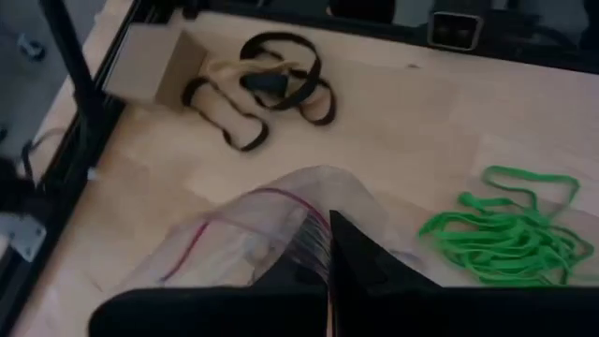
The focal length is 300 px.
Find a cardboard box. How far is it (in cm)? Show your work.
Pixel: (161, 56)
Edge pixels: (141, 104), (172, 27)
Apparent span = √((172 - 141)² + (104 - 27)²) = 83 px
Real span ≈ 10.8 cm
Distance from the camera = focal length × real span / apparent span = 300 × 10.8 / 83 = 39.0 cm
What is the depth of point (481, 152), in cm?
27.1
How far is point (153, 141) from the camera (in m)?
0.427
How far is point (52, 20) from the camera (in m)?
0.359
